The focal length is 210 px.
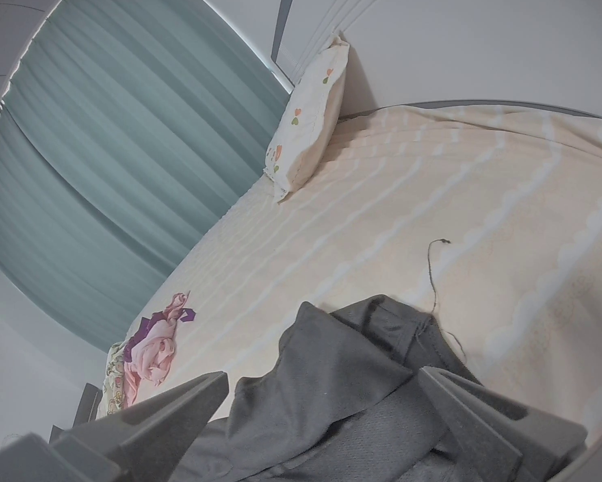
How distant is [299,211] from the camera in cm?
42.9

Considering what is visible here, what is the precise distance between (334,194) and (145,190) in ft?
5.047

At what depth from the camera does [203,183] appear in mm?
1413

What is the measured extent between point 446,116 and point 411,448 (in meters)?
0.432

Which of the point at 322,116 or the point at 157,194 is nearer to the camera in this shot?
the point at 322,116

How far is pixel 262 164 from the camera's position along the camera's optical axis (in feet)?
4.807

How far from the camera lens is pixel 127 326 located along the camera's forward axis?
64.82 inches

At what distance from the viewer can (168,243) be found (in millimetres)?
1522

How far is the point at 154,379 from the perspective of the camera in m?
0.354

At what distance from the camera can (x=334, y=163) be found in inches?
19.31

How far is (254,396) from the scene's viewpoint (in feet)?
0.529

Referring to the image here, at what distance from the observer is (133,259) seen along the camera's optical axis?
1.448 metres

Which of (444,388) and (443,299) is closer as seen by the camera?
(444,388)

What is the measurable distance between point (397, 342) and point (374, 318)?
30 millimetres

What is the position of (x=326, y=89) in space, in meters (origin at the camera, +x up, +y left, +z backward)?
(0.361, -0.054, -0.445)

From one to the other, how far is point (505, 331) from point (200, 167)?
1620 mm

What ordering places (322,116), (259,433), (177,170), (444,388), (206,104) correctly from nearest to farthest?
(444,388)
(259,433)
(322,116)
(206,104)
(177,170)

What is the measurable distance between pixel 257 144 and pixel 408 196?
4.521ft

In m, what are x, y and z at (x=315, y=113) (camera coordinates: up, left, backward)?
(0.304, -0.031, -0.468)

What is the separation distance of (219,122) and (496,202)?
152.5 centimetres

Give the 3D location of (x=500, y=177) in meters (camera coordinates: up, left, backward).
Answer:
(0.076, -0.209, -0.165)

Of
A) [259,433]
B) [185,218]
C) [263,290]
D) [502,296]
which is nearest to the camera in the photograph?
[502,296]
